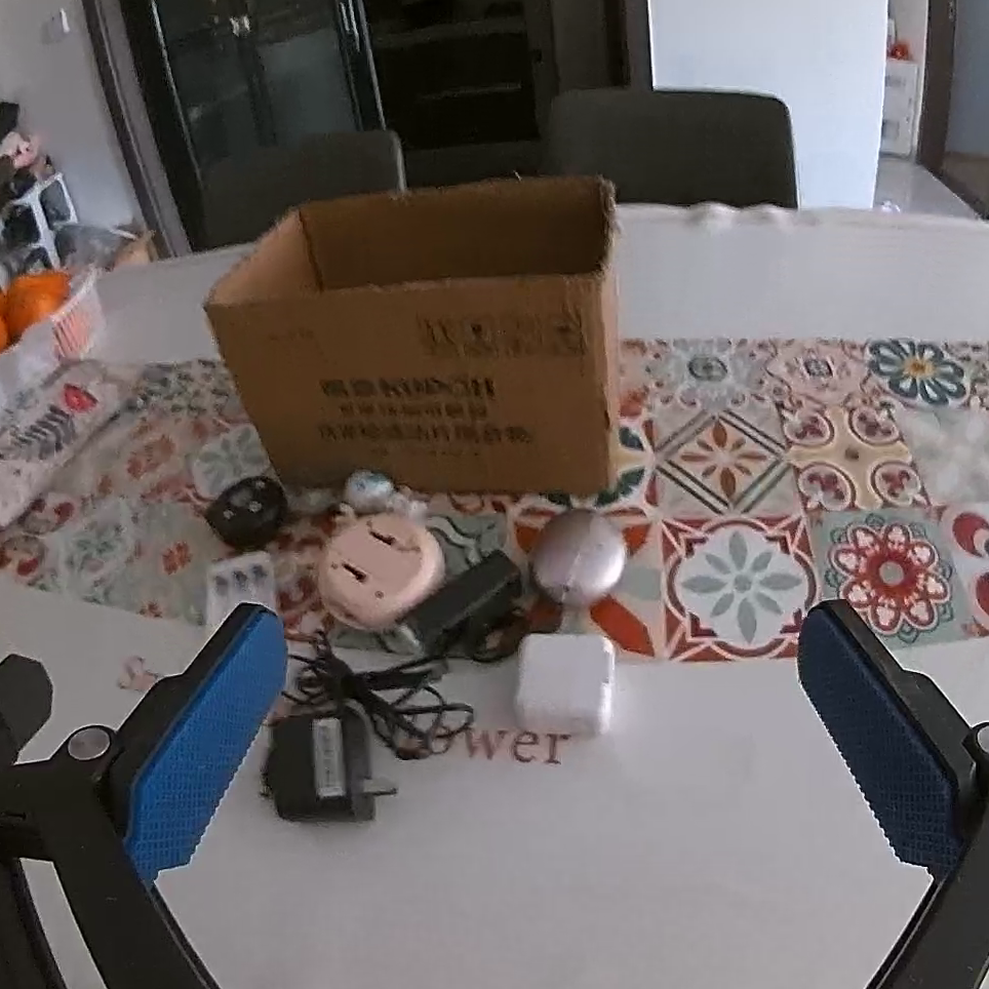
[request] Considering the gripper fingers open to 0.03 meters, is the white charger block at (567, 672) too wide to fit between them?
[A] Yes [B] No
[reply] [A] Yes
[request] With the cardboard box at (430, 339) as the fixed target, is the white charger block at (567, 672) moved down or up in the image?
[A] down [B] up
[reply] [B] up
